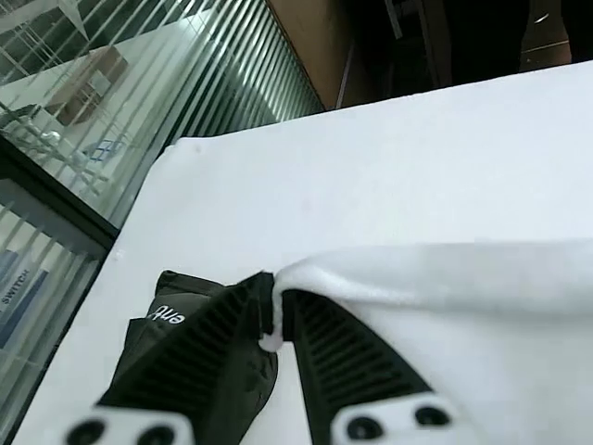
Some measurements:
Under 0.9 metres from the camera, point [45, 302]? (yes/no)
Yes
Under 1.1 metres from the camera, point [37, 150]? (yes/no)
Yes
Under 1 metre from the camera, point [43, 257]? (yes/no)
Yes
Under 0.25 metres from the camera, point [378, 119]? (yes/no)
No
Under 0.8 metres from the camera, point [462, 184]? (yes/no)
Yes
